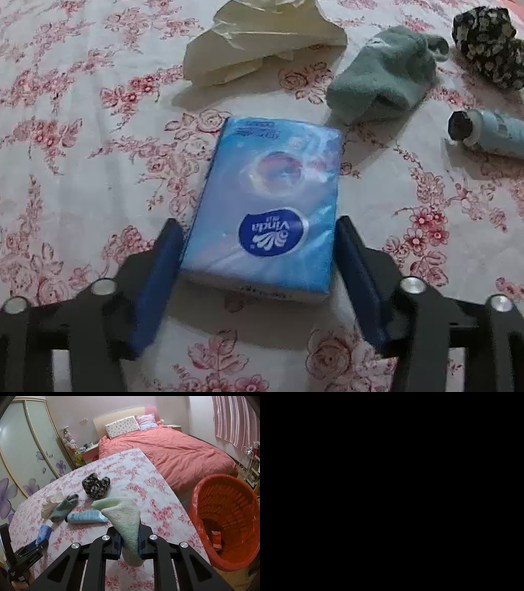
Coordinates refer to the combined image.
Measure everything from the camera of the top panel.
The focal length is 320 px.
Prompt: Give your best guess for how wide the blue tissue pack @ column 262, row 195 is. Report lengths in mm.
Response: 48

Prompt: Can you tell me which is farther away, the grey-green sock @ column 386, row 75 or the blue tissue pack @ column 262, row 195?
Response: grey-green sock

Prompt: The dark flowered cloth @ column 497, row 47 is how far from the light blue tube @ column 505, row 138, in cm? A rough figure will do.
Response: 8

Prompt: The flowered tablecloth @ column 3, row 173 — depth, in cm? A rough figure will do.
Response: 14

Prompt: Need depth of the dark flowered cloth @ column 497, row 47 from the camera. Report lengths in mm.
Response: 177

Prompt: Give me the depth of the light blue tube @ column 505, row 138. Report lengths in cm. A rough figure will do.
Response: 14

